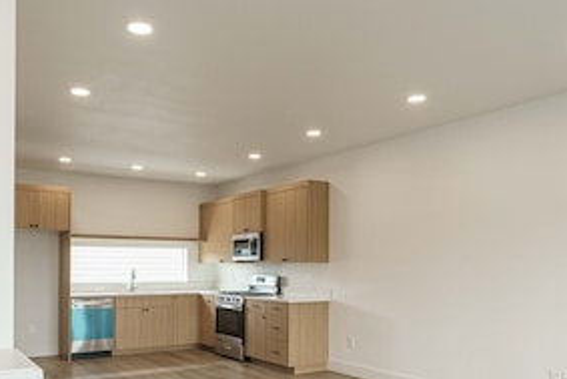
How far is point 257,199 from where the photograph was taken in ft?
22.8

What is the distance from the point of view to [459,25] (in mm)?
3098

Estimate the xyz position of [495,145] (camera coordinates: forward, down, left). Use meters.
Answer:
(4.67, -0.34, -1.87)

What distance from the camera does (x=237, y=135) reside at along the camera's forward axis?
5.34 meters

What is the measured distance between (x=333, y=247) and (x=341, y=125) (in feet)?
5.60

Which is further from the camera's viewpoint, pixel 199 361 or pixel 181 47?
pixel 199 361

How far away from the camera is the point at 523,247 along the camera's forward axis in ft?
14.2

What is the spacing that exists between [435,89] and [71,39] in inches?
105

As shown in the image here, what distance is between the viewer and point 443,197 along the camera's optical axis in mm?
5002

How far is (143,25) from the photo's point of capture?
2990 mm

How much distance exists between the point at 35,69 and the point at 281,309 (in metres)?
3.68

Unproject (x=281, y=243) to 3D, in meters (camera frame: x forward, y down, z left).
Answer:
(6.52, 0.75, 0.04)

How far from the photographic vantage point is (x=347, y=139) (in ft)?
18.5

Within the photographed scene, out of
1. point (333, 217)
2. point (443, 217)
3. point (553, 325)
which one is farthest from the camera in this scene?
point (333, 217)

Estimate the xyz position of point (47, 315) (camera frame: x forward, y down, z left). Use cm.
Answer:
(664, 181, 337)

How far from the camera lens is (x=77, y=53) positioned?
333 cm

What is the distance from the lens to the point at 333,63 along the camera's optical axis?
3584 mm

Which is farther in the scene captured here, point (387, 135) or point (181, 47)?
point (387, 135)

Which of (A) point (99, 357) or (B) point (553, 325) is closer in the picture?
(B) point (553, 325)

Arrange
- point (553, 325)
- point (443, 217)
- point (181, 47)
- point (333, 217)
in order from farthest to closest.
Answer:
point (333, 217)
point (443, 217)
point (553, 325)
point (181, 47)

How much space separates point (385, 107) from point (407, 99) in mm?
245

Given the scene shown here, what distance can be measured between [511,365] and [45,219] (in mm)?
5660

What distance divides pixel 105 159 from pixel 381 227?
11.6 feet
